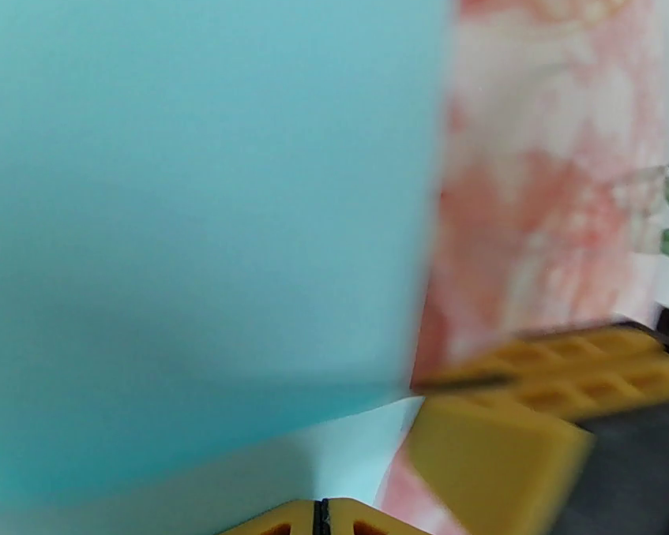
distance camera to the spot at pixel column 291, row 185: 8cm
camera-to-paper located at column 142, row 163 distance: 6cm
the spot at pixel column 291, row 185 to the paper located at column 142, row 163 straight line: 3cm
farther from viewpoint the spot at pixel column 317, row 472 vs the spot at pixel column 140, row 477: the spot at pixel column 317, row 472
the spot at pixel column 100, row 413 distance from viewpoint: 6cm
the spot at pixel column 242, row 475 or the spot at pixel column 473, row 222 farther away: the spot at pixel column 473, row 222
